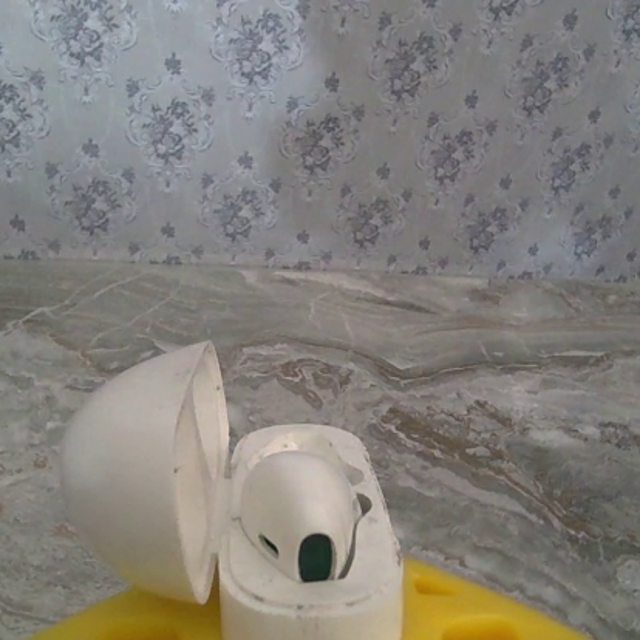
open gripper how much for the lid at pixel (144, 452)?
0.7 inches.

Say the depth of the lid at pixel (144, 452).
2.4 inches.

